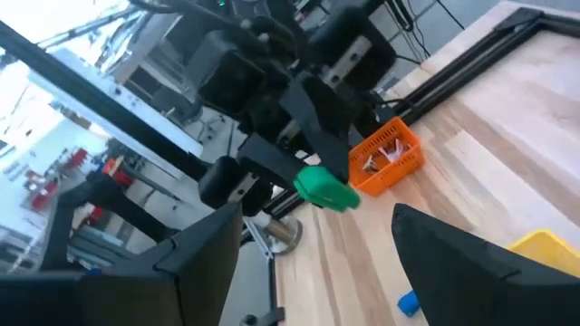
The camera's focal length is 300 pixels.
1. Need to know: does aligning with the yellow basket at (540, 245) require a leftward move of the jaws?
no
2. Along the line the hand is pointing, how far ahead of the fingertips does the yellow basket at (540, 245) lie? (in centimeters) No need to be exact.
Moving straight along its axis, the tool tip reaches the level of the yellow basket at (540, 245) after 18 centimeters.
